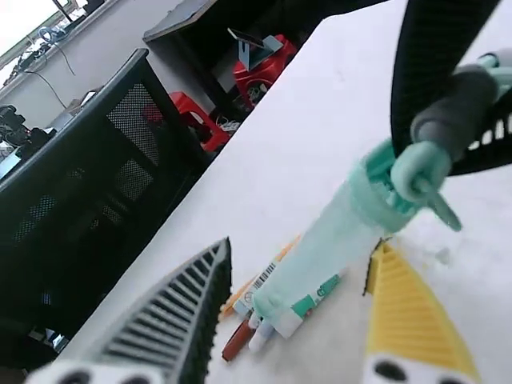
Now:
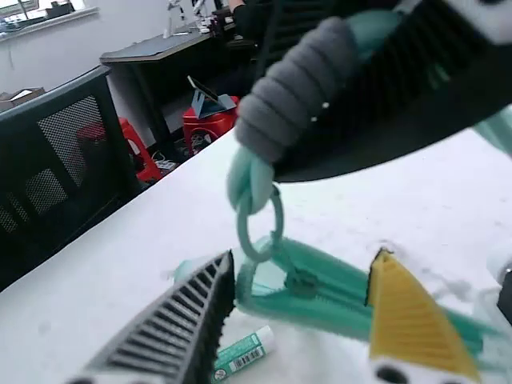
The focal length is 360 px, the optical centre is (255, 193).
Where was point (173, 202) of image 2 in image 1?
[241, 164]
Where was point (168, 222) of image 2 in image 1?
[241, 186]
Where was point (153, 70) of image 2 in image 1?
[194, 34]
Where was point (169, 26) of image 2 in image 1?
out of view
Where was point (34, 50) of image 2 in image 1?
[85, 50]
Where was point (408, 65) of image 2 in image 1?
moved
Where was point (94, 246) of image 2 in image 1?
[181, 222]
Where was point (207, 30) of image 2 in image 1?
out of view
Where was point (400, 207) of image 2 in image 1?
hidden
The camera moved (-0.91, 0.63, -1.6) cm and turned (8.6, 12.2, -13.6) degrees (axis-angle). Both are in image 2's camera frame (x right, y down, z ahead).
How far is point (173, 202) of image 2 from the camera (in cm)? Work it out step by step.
In image 1: (241, 164)
Lens distortion: small
Corrected for the turn = (241, 164) rotated by (-8.6, -12.2, 13.6) degrees = (164, 206)
Disparity in x = 164 - 173 = -9 px, too small to triangulate
Estimated depth ~ 54.1 cm
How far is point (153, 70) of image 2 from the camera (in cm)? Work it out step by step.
In image 1: (194, 34)
Lens distortion: small
Corrected for the turn = (194, 34) rotated by (-8.6, -12.2, 13.6) degrees = (151, 70)
Disparity in x = 151 - 153 = -2 px, too small to triangulate
Estimated depth ~ 199.9 cm
